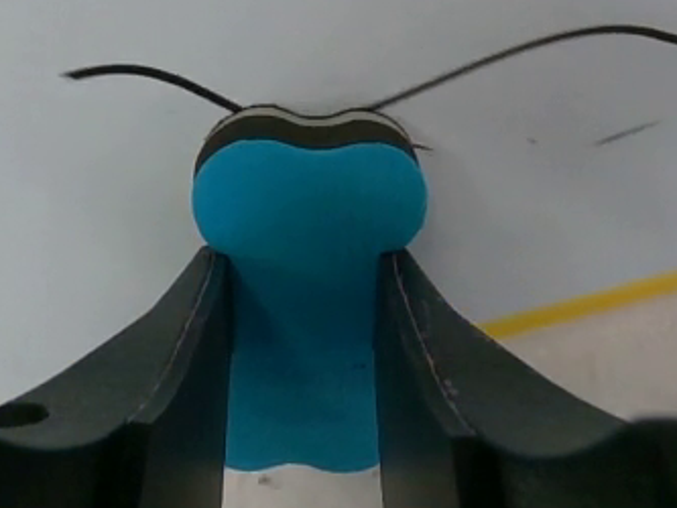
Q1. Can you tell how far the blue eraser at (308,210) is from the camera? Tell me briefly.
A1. 0.133 m.

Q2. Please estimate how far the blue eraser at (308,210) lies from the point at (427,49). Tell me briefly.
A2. Close to 0.036 m.

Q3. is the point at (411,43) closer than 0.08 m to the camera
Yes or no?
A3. no

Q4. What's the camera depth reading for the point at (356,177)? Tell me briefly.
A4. Looks like 0.132 m.

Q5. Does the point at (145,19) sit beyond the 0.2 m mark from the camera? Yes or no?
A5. no

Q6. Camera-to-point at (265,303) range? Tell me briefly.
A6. 0.140 m.

